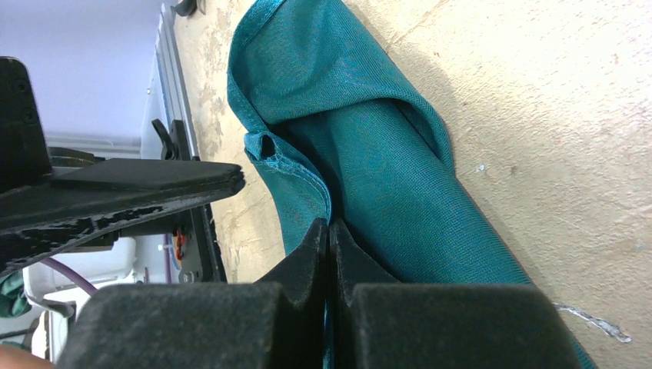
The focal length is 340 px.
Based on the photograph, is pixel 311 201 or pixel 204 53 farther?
pixel 204 53

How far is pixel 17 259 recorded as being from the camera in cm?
9.2

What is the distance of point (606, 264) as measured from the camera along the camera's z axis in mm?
77

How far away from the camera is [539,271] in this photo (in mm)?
88

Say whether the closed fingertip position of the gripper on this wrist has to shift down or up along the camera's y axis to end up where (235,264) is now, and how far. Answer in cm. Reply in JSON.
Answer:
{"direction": "down", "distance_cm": 4.4}

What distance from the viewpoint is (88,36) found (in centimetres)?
46.8

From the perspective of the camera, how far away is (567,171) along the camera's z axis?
8.2 centimetres

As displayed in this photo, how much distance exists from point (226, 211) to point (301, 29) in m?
0.186

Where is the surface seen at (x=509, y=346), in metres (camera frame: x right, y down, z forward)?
(0.016, 0.014, 0.030)

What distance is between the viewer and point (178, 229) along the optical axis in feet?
1.163

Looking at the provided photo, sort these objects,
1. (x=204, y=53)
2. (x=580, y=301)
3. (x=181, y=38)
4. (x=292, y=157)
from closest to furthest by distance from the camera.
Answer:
(x=580, y=301)
(x=292, y=157)
(x=204, y=53)
(x=181, y=38)

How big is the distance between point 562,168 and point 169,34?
50.7 cm

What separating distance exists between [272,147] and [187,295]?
4.38 inches

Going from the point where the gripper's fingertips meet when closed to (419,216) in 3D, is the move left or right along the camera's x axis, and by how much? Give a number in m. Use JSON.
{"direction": "right", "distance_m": 0.029}

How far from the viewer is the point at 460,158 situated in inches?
4.17

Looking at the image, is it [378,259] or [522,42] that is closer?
[522,42]

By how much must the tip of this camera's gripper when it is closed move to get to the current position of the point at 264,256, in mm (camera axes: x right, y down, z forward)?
(-44, 29, 75)

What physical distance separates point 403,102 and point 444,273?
57mm

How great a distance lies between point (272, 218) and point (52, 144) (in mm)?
599

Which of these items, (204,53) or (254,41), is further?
(204,53)

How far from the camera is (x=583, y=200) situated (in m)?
0.080

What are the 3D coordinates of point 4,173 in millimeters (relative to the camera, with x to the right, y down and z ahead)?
(-113, -6, 113)

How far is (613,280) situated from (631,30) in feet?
0.183

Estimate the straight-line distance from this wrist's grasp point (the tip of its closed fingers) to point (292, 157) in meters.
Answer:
0.035

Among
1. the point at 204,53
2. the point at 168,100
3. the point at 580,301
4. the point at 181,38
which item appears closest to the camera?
the point at 580,301

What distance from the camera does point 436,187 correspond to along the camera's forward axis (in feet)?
0.338

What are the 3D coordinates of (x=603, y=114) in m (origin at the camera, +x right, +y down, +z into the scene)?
(0.063, -0.017, 0.077)
